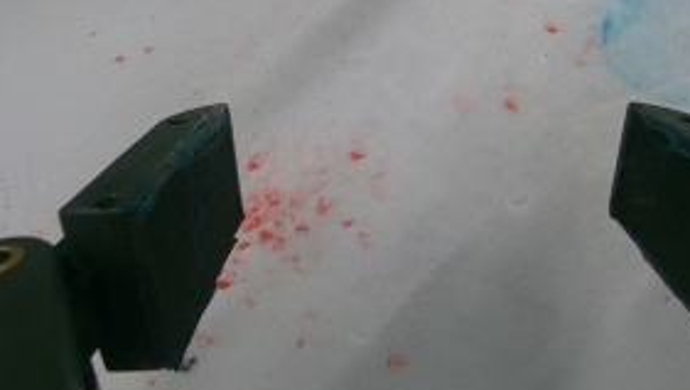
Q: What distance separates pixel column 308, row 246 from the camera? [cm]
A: That's 14.6 centimeters.
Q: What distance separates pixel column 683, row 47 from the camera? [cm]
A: That's 13.4 centimeters.
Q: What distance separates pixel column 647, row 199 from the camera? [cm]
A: That's 8.9 centimeters.
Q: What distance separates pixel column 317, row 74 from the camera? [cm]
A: That's 17.3 centimeters.
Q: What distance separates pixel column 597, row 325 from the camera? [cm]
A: That's 11.3 centimeters.
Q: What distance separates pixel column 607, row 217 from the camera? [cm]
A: That's 12.2 centimeters.
